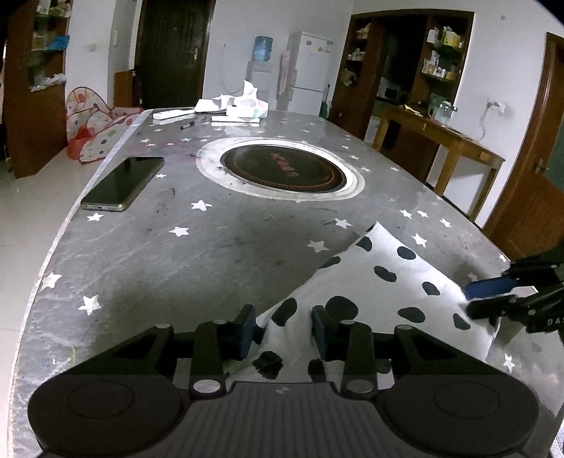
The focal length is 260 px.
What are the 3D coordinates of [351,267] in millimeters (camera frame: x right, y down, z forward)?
(56, 17, 213)

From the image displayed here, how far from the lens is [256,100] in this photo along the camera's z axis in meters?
0.700

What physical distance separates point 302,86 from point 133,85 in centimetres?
224.7

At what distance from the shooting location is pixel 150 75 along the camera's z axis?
2.832 meters

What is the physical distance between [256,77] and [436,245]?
12.624ft

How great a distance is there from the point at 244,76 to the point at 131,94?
1.663 m

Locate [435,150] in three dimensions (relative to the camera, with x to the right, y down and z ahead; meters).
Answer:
(1.507, -0.962, 2.165)

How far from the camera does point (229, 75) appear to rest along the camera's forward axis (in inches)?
125.31

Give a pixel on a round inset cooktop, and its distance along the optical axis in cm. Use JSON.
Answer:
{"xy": [286, 169], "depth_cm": 46.9}

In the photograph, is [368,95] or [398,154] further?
[368,95]

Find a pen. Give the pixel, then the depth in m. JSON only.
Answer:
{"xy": [188, 125], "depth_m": 0.599}

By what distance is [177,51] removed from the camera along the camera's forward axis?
108.71 inches

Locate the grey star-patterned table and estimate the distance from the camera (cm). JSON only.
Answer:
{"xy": [212, 254], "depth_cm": 25.3}

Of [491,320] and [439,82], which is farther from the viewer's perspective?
[439,82]

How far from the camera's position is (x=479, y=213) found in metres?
1.766

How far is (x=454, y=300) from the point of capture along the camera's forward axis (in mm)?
209

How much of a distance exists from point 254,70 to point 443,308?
3990 mm

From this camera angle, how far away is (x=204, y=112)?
732 mm

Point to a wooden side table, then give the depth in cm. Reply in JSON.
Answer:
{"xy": [441, 130], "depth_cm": 131.1}

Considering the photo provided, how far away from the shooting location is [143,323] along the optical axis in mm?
177

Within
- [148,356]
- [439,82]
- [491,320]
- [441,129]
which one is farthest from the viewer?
[439,82]

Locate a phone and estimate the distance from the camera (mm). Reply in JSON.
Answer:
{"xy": [123, 183], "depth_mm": 316}
